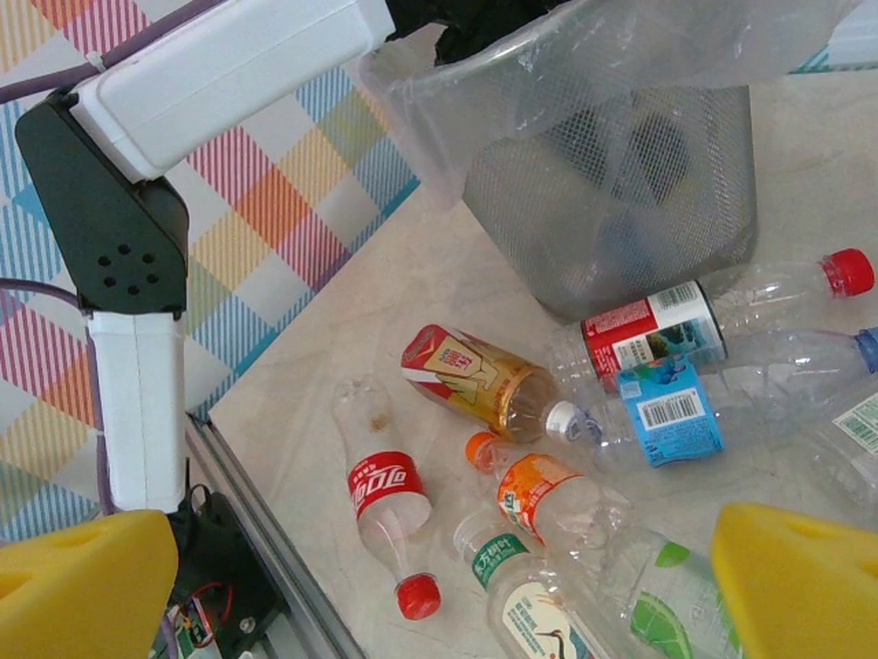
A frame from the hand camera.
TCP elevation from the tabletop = 30.2 cm
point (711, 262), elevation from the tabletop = 4.4 cm
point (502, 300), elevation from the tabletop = 0.0 cm
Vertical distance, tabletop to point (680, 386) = 7.0 cm
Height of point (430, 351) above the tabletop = 6.6 cm
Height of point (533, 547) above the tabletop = 3.3 cm
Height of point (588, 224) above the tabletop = 13.5 cm
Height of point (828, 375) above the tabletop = 3.7 cm
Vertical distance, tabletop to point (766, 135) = 0.0 cm
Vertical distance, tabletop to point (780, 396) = 3.9 cm
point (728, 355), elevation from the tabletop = 4.1 cm
